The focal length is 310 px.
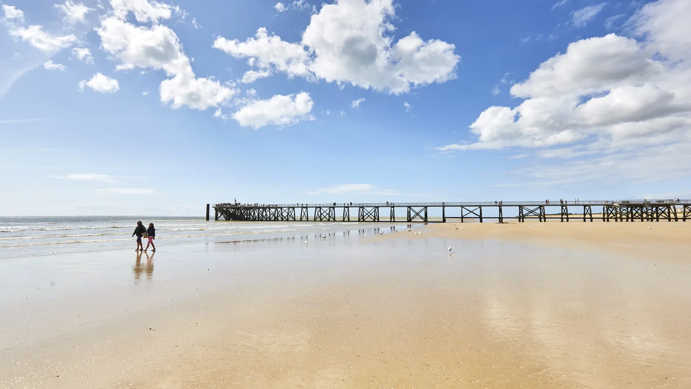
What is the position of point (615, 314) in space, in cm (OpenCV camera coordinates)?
(499, 222, 574)

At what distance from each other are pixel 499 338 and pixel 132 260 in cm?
1457

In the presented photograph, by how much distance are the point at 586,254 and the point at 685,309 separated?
854 cm

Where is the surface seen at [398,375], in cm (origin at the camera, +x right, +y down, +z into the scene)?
(64, 220, 377)

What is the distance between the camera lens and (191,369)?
4008 mm

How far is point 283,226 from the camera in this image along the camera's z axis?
5475 cm

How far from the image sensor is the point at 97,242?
74.4 ft

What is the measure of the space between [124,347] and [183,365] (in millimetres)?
1363

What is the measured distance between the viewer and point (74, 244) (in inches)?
846

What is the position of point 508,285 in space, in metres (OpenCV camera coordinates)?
(4.25, 2.38, 8.09)

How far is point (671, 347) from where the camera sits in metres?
4.38

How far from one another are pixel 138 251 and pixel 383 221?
58.6 metres

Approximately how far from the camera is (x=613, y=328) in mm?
5086

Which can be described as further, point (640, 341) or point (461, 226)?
point (461, 226)

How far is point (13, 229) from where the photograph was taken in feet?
136

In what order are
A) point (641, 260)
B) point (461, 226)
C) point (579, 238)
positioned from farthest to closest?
point (461, 226) → point (579, 238) → point (641, 260)

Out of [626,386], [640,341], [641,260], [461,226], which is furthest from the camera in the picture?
[461,226]

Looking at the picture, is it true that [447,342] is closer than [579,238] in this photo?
Yes

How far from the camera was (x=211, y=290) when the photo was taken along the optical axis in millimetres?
8234

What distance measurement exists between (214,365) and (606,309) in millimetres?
7124

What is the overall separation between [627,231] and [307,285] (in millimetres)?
29261

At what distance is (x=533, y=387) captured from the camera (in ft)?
11.3

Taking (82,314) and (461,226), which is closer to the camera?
(82,314)
